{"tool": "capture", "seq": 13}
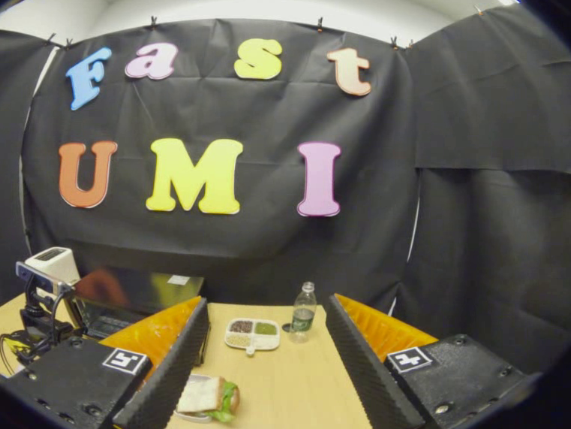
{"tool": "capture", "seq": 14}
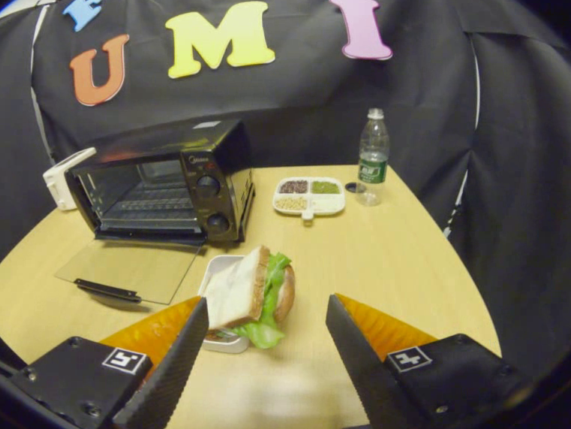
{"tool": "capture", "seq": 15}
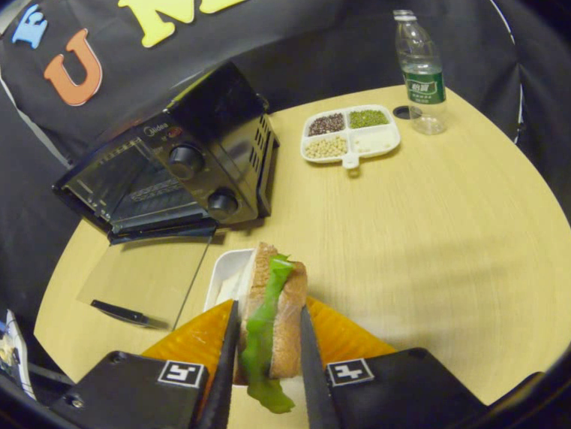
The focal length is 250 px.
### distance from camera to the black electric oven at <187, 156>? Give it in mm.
213 millimetres

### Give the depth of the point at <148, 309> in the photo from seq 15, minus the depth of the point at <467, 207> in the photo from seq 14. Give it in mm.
-427 millimetres

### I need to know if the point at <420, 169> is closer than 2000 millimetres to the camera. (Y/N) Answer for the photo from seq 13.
Y

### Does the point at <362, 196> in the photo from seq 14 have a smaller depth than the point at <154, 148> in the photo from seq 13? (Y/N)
Y

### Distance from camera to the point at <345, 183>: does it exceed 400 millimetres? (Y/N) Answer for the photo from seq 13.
Y

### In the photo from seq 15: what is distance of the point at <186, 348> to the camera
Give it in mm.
81 millimetres

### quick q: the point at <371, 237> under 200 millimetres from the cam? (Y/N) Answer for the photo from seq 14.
N

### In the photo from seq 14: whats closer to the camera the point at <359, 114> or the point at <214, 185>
the point at <214, 185>

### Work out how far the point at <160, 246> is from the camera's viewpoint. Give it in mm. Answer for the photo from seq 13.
759 millimetres

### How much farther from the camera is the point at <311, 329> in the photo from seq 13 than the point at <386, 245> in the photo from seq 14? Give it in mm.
209 millimetres

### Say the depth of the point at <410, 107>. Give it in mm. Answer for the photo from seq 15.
283 millimetres

